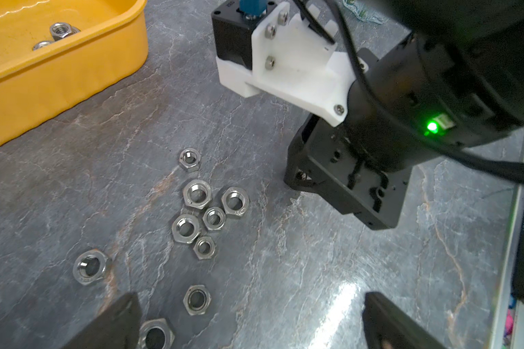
Q: If the gripper were to line up with the nut at pixel column 155, row 333, would it shift left or right?
1: left
2: right
A: 1: left
Q: Quick one: depth of the nut at pixel column 155, row 333?
1: 510 mm
2: 162 mm
3: 288 mm
4: 92 mm
A: 2: 162 mm
